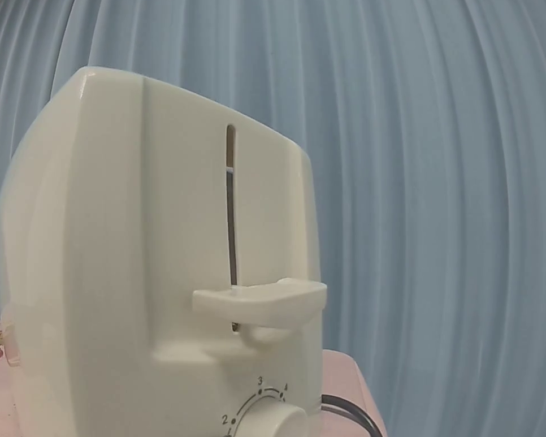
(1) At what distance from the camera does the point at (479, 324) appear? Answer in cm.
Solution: 72.7 cm
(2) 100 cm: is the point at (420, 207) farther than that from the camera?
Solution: No
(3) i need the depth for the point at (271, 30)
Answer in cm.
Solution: 92.5 cm
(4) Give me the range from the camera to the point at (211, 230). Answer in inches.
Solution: 3.7 in
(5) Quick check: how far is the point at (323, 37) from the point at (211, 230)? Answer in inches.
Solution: 40.0 in
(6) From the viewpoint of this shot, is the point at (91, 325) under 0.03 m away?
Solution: No
